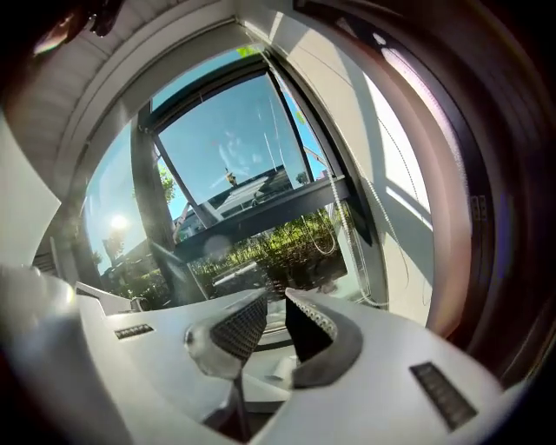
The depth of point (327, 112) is 40 centimeters.
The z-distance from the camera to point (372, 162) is 33 centimeters.
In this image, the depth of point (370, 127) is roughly 26 centimeters.
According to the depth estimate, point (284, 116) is 64 centimeters from the camera.
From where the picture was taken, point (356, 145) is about 36 centimeters away.
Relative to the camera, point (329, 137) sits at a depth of 43 centimeters.
